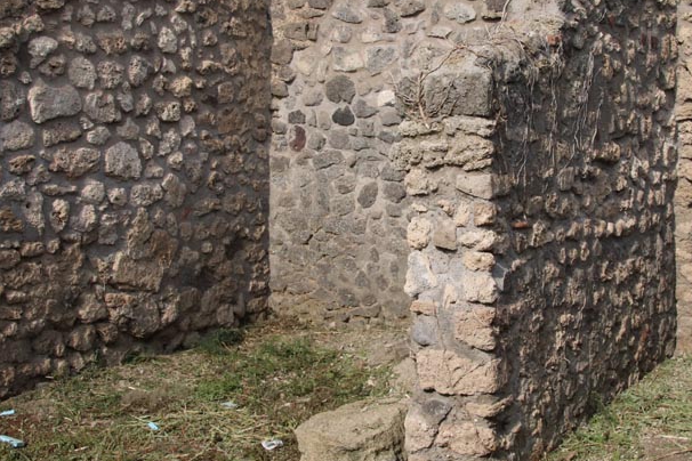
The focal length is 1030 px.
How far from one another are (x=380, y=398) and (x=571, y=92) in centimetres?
197

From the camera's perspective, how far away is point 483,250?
165 inches

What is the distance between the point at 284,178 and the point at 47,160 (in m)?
1.97

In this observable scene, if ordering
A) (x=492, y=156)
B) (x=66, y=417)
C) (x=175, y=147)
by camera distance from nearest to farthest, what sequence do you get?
1. (x=492, y=156)
2. (x=66, y=417)
3. (x=175, y=147)

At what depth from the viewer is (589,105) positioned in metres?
5.01

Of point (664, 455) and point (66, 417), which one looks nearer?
point (664, 455)

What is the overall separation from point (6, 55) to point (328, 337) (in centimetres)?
276

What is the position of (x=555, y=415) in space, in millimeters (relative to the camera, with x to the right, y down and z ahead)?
(973, 861, 4774)

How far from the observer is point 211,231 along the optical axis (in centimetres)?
697

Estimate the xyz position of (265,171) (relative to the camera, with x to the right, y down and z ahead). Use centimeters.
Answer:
(-57, -42, 740)

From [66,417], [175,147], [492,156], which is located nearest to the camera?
[492,156]

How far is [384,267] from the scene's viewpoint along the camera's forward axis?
7006 mm

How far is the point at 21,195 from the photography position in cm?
571

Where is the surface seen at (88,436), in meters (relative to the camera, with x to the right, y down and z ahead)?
(-1.30, 1.04, 5.32)

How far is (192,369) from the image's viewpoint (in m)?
6.41

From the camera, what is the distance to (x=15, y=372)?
19.0 feet

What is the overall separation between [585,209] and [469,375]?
4.05ft

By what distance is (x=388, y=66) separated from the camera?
6.85 metres

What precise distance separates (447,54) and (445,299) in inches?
40.7

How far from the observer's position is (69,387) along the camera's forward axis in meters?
5.94

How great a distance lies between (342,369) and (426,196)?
7.32ft

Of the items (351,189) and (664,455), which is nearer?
(664,455)

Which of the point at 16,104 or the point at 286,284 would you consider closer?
the point at 16,104
